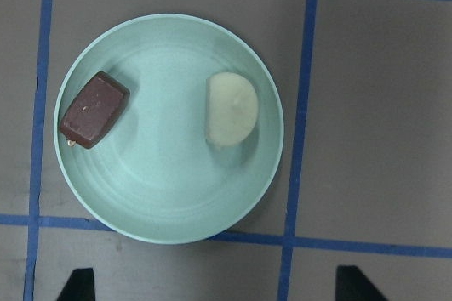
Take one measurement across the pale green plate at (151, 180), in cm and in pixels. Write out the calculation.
Real span ≈ 20.0 cm
Opposite edges: (168, 14), (168, 243)
Apparent span = 243 − 14 = 229 px
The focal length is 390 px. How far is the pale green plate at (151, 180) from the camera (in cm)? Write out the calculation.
Depth = focal length × real span / apparent span = 390 × 20.0 / 229 = 34.1 cm
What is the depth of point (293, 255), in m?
0.375
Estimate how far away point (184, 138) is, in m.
0.365
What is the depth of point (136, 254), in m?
0.375
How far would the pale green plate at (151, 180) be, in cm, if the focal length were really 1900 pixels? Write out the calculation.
Depth = focal length × real span / apparent span = 1900 × 20.0 / 229 = 165.9 cm
